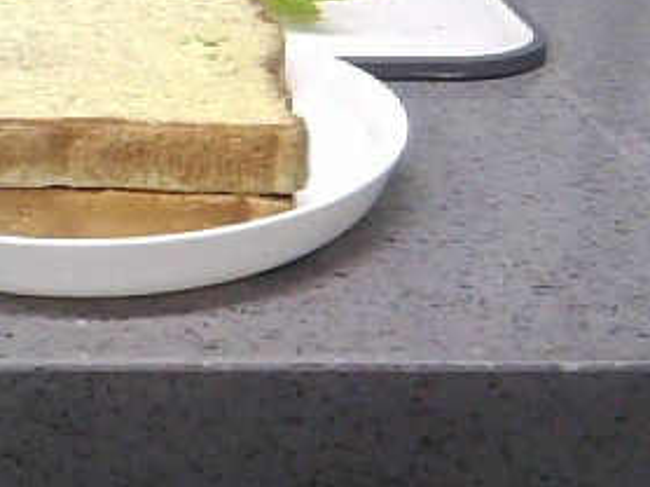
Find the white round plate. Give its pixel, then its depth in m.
(349, 125), 0.375 m
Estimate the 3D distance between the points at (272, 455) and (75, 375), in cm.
5.0
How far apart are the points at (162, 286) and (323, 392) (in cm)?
4.6
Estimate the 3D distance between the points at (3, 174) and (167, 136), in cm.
4.3
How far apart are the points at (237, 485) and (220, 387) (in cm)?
2.7
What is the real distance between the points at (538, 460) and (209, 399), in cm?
7.9
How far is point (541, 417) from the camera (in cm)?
26.5
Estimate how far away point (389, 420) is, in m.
0.264
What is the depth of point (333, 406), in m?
0.263
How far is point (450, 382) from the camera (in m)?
0.261
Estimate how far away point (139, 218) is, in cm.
29.4
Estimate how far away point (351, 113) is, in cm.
37.7
